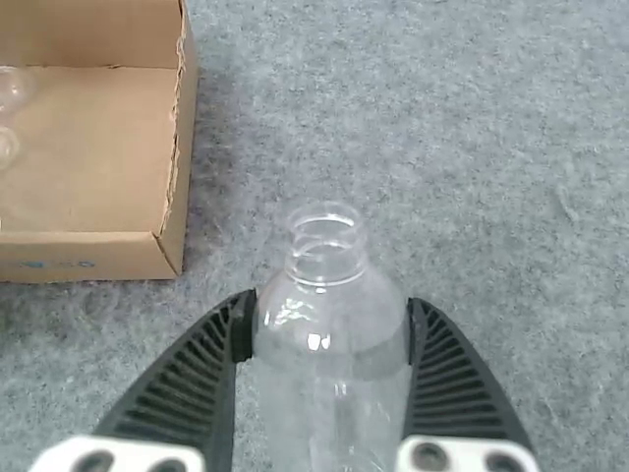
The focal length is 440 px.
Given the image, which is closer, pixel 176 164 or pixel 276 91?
pixel 176 164

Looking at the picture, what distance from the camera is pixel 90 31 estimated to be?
28.8 centimetres

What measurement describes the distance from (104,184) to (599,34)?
0.448 meters

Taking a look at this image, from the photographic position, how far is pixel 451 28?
1.324ft

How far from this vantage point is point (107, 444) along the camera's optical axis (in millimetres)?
76

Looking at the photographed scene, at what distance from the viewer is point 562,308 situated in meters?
0.279

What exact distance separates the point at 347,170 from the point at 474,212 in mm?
93

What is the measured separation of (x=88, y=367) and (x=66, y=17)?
0.216 metres

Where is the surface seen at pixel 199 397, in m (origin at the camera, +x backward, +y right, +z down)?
(-0.092, -0.026, 0.033)

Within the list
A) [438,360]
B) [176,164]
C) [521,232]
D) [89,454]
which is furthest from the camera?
[521,232]

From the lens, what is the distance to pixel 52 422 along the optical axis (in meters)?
0.217

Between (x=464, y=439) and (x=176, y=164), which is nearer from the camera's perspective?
(x=464, y=439)

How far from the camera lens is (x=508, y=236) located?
0.989 ft

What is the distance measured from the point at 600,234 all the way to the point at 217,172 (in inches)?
10.59

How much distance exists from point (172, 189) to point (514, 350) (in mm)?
214

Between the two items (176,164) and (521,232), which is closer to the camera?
(176,164)

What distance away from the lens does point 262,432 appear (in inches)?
8.83

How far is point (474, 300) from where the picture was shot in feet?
0.906

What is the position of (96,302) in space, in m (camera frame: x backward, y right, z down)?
(-0.248, -0.127, 0.036)

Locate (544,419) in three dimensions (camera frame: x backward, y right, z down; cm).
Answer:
(-24.6, 12.2, 10.1)

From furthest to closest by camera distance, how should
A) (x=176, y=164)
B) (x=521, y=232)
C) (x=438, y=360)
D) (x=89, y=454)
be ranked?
1. (x=521, y=232)
2. (x=176, y=164)
3. (x=438, y=360)
4. (x=89, y=454)

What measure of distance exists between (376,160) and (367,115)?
0.044m

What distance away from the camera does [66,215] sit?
279 mm
